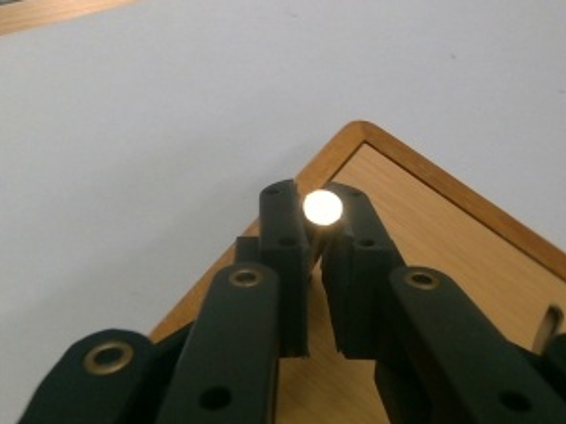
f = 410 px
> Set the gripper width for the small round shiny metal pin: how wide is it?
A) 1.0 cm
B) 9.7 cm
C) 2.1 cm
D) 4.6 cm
A) 1.0 cm
